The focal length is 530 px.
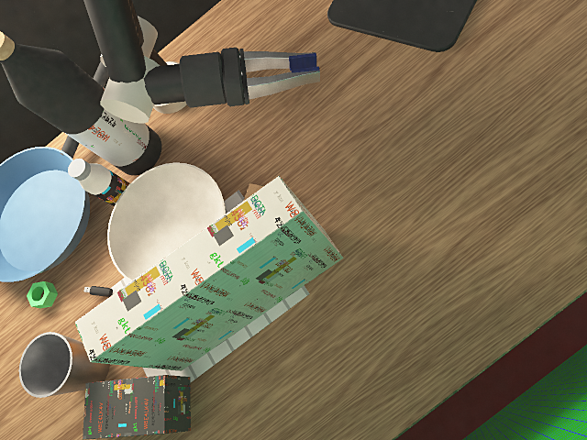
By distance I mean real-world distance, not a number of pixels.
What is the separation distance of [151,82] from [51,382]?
0.450 m

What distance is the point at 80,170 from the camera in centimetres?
77.6

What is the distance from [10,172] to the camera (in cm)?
95.2

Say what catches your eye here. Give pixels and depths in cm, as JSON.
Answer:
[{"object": "pan", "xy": [41, 207], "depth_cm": 93.7}, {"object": "nut", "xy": [37, 294], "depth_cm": 87.6}, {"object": "bottle", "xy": [76, 106], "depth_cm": 71.8}, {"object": "box", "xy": [211, 284], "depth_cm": 58.7}]

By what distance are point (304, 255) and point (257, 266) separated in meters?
0.076

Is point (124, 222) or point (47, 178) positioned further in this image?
point (47, 178)

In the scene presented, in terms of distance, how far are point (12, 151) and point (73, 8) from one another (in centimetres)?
36.4

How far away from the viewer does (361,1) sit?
0.863m

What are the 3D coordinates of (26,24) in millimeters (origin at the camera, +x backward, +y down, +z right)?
(-987, -364, -497)

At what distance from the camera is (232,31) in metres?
0.937

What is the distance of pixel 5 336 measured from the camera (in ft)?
2.886

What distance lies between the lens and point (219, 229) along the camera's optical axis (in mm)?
584

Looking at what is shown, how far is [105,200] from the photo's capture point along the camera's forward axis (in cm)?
84.2

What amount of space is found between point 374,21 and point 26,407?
81.6cm

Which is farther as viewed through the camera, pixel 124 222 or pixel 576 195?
pixel 124 222

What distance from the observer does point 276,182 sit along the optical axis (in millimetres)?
581

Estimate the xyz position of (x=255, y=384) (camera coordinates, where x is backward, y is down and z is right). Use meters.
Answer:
(-0.730, 0.226, -0.052)

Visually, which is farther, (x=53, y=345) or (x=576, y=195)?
(x=53, y=345)
